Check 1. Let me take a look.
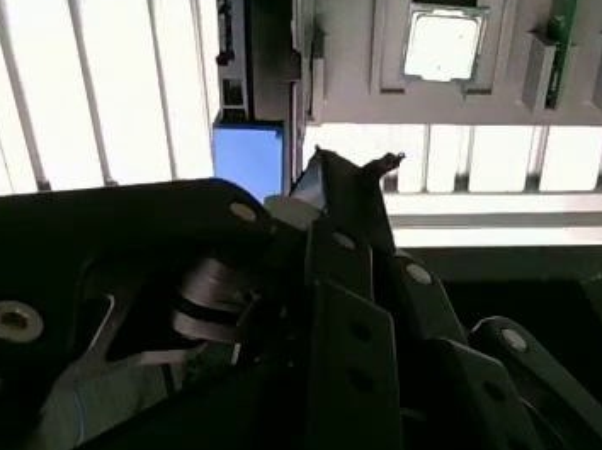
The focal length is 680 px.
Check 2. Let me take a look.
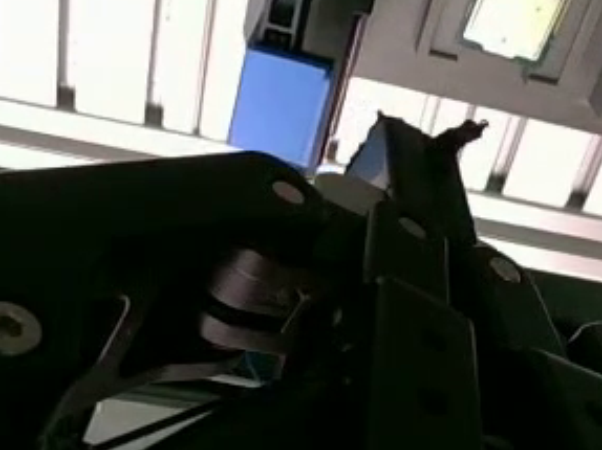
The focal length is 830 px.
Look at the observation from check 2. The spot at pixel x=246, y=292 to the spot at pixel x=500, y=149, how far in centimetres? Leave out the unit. 28.1
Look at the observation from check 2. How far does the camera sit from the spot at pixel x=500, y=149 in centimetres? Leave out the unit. 37.2
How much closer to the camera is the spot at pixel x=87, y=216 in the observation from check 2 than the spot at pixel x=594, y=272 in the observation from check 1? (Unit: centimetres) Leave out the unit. 128.8
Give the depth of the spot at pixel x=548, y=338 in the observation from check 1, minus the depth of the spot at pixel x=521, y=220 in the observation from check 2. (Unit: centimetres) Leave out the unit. 84.6
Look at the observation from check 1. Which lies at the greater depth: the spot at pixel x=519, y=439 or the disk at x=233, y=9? disk at x=233, y=9
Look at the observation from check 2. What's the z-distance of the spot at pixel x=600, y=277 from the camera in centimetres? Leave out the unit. 40.4
